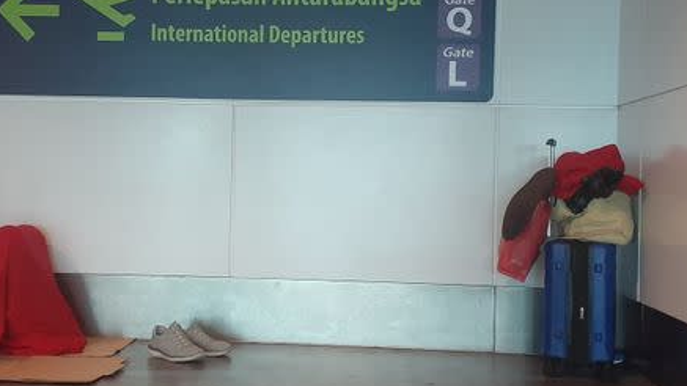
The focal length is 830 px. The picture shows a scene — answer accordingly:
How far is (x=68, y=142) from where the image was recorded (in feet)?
15.1

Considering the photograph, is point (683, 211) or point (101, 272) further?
point (101, 272)

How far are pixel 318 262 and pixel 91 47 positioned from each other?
1.74m

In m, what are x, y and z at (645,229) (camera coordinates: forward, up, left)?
(4.05, -0.17, -1.43)

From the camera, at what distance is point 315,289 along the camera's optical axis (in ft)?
15.0

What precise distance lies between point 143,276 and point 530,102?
232cm

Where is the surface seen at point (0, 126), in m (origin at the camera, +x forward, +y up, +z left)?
(4.60, 0.38, 1.93)

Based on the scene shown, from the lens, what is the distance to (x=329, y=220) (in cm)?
459

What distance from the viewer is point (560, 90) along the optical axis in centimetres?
452

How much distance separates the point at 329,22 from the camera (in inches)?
180

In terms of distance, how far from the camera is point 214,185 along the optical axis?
460 cm

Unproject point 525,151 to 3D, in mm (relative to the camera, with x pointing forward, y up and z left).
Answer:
(4524, 225, -973)

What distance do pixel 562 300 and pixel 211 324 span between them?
1862 mm

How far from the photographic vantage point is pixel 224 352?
426 centimetres

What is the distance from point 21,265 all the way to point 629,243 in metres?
3.10

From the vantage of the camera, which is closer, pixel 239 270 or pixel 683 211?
pixel 683 211

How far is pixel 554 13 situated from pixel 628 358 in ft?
6.02

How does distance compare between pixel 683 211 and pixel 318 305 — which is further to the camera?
pixel 318 305

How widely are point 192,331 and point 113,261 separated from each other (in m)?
0.66

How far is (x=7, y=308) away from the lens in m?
4.21

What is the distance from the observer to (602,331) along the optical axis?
3.94m
